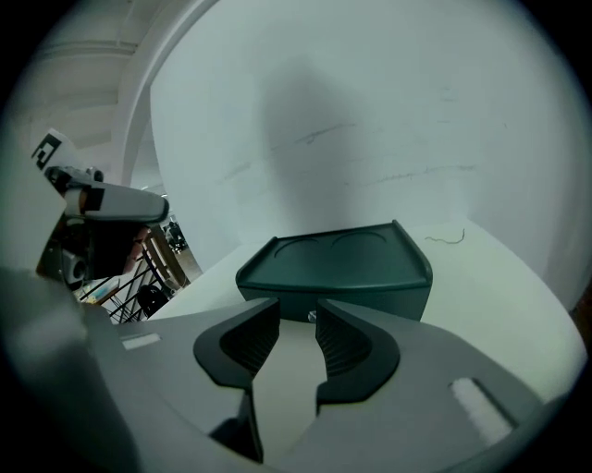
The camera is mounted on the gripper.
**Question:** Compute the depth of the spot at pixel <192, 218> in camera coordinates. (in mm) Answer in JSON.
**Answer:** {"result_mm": 677}

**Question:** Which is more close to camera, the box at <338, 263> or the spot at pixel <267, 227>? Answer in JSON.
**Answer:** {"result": "box at <338, 263>"}

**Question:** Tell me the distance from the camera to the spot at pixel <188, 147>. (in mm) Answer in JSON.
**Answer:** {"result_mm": 485}

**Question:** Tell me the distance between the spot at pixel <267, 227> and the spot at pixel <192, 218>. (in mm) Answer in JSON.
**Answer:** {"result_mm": 515}

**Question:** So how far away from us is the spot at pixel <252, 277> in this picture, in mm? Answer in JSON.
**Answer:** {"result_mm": 198}

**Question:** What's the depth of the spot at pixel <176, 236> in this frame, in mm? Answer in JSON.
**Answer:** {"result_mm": 4656}

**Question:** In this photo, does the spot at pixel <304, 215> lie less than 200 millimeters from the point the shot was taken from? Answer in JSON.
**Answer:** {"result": false}

